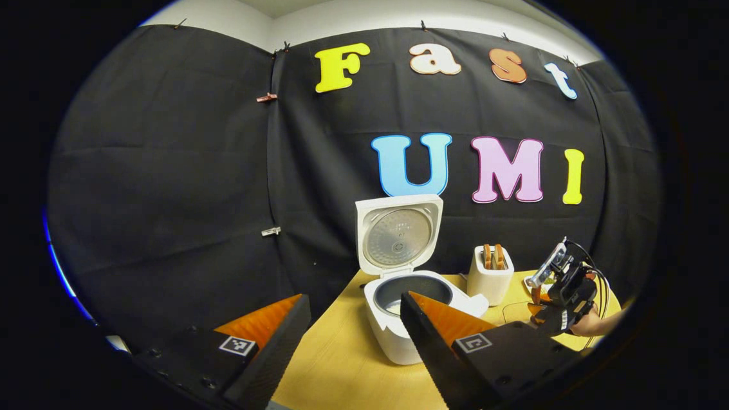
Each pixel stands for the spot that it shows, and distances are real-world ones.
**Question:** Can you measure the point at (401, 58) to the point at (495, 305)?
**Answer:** 116.4 cm

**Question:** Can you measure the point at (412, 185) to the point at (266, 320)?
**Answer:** 77.7 cm

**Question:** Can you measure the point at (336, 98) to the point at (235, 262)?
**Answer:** 91.9 cm

